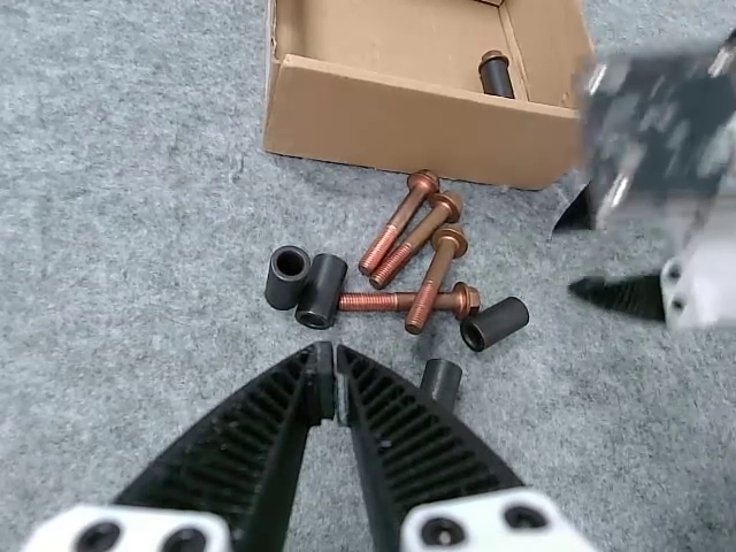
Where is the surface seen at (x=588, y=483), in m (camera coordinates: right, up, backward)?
(0.108, -0.099, -0.241)

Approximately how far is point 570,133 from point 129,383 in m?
0.24

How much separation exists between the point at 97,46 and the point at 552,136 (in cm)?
23.5

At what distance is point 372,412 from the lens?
108 mm

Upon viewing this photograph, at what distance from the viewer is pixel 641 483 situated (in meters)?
0.25

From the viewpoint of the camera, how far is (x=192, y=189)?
255 mm

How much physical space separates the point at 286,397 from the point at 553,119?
20.5 centimetres

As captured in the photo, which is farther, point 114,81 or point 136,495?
point 114,81

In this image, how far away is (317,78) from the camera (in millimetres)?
224

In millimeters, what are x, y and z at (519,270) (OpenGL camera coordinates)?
(92, -1, -288)

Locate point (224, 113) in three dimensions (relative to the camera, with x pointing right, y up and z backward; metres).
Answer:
(-0.066, 0.081, -0.271)

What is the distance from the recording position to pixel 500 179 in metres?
0.30

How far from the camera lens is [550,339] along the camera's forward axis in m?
0.27

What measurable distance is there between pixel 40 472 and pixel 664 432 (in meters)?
0.28

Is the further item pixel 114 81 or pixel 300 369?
pixel 114 81

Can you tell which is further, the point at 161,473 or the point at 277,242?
the point at 277,242

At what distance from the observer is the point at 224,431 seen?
3.82 inches

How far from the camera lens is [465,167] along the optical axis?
11.44 inches

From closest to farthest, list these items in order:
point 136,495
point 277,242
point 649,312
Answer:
point 136,495 < point 649,312 < point 277,242

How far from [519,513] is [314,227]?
0.20 m

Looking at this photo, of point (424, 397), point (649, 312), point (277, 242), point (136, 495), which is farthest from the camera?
point (277, 242)

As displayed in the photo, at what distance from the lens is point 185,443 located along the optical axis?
0.308 ft

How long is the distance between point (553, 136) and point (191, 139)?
183mm
